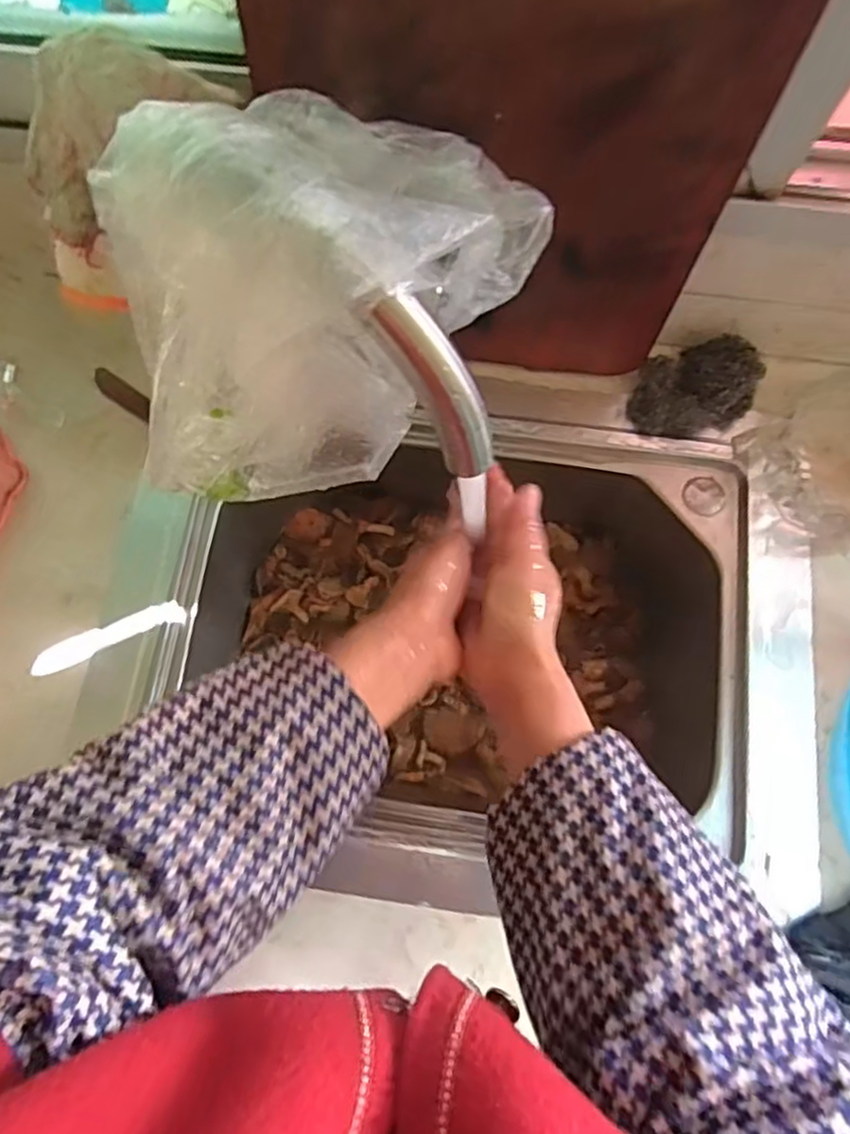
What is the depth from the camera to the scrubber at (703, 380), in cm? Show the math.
Edges: (625, 414), (765, 369)
Actual size across the view ~ 12.2 cm
Size in the image = sqrt((765 - 625)**2 + (414 - 369)**2) = 147 px
Focal length ~ 690 px
Depth = focal length * actual size / size in the image = 690 * 12.2 / 147 = 57.3 cm
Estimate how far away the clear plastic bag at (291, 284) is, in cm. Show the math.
Edges: (97, 215), (553, 215)
Actual size across the view ~ 20.4 cm
Size in the image = 553 - 97 = 456 px
Depth = focal length * actual size / size in the image = 690 * 20.4 / 456 = 30.9 cm
